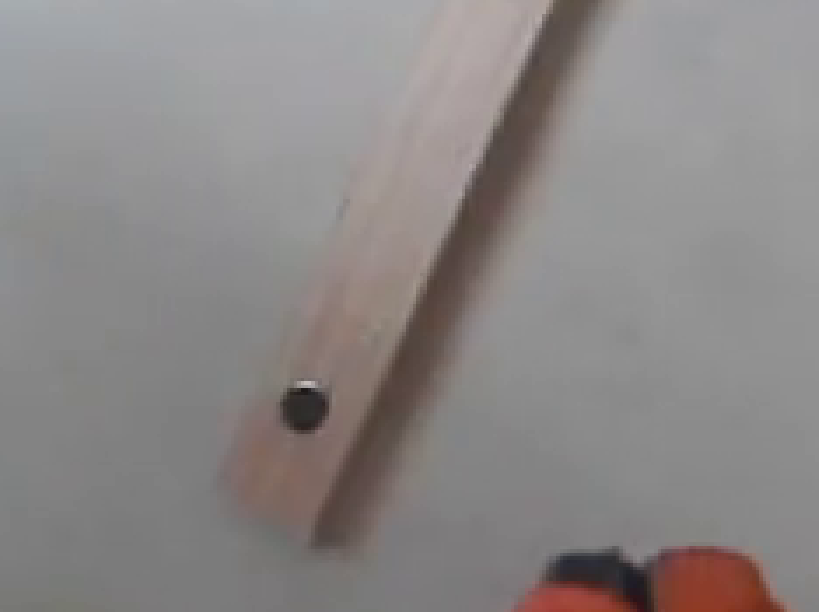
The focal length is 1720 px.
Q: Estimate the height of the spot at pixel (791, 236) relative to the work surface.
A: ~0.0in
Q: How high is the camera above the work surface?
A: ~9.9in
